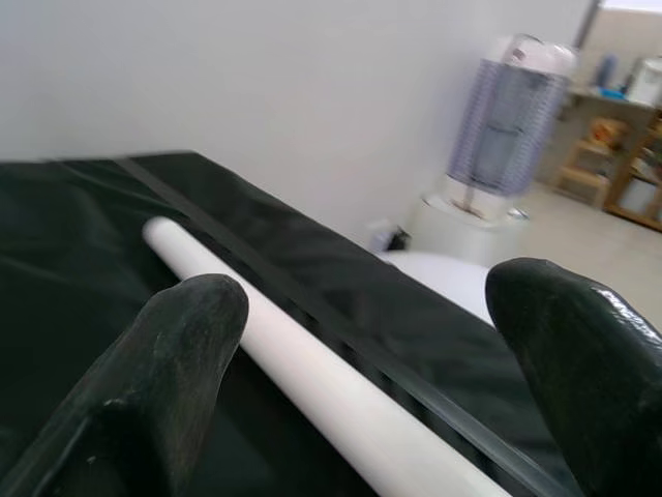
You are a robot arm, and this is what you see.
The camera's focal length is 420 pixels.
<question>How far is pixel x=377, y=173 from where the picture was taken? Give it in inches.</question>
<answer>32.4 inches</answer>
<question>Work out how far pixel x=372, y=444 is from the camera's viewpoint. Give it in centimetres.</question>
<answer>15.3 centimetres</answer>
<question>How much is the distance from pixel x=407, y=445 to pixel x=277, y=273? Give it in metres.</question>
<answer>0.161 metres</answer>
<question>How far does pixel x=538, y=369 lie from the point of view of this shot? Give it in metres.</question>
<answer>0.080 metres</answer>
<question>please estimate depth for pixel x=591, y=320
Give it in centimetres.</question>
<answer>6.9 centimetres</answer>
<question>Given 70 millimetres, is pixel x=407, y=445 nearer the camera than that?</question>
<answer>No</answer>
